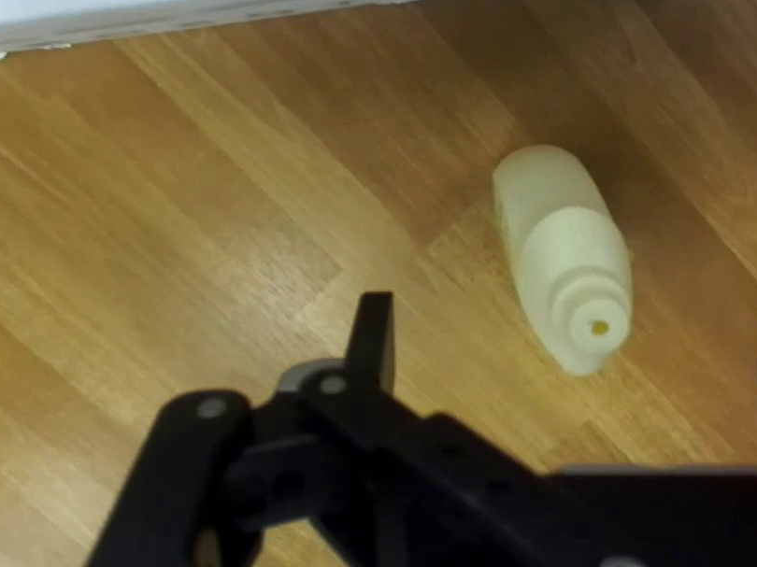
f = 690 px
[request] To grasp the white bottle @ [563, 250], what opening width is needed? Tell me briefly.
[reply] The width across the white bottle @ [563, 250] works out to 0.029 m.
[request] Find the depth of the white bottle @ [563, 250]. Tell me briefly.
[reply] The white bottle @ [563, 250] lies at roughly 0.158 m from the camera.
